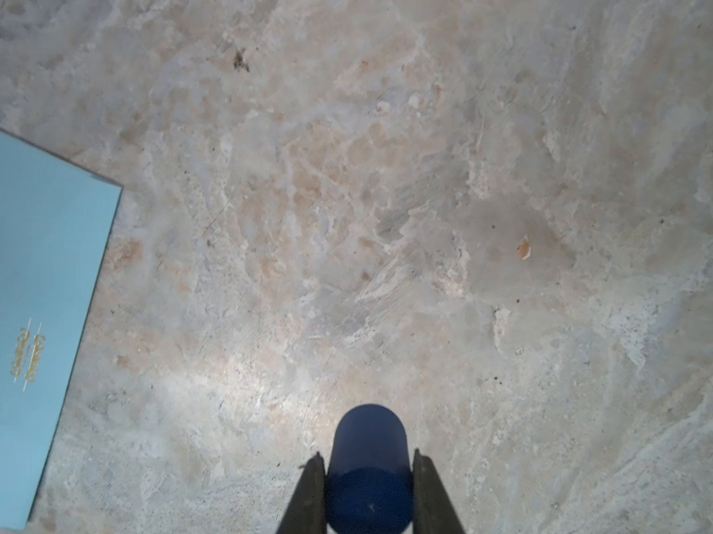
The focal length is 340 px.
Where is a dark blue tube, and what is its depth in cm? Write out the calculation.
Pixel: (367, 481)
Edge pixels: (327, 474), (411, 474)
Apparent size = 411 - 327 = 84 px
Real size ≈ 2.1 cm
Distance = focal length · real size / apparent size = 340 · 2.1 / 84 = 8.5 cm
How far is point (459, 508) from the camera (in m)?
0.211
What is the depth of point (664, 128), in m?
0.174
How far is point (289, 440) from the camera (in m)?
0.209
